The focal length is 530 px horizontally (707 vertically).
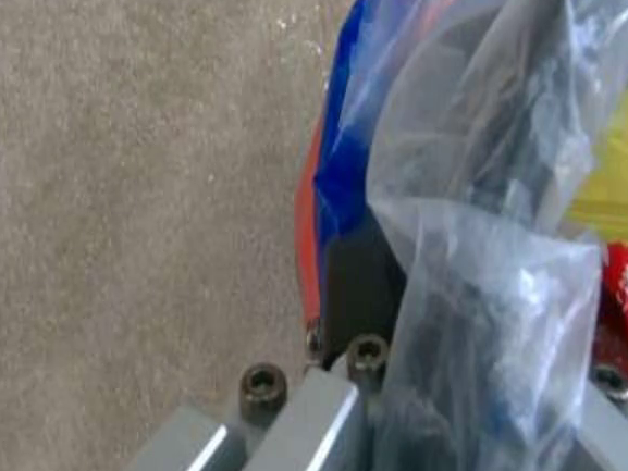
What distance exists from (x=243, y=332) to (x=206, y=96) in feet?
0.436

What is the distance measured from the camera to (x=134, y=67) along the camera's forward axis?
387 millimetres

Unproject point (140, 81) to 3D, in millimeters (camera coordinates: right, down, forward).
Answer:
(-123, -83, 387)

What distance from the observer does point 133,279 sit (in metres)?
0.378

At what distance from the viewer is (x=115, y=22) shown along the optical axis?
38.7 centimetres

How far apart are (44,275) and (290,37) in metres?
0.216

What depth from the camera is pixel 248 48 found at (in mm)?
404

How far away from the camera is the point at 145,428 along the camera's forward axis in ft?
1.229

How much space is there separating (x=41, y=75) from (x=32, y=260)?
96mm

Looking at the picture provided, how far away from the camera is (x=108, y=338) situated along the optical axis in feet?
1.228

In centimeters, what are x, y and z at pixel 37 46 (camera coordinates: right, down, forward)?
(-19.1, -9.9, 37.6)

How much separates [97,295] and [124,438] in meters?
0.076

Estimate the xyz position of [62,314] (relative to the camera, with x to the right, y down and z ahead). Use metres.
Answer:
(-0.168, 0.040, 0.367)

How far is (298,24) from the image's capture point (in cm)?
41.4

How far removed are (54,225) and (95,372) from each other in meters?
0.080

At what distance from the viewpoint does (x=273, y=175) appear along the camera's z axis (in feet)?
1.313

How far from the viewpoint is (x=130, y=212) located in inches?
14.92

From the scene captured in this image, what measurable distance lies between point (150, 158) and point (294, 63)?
0.393 ft
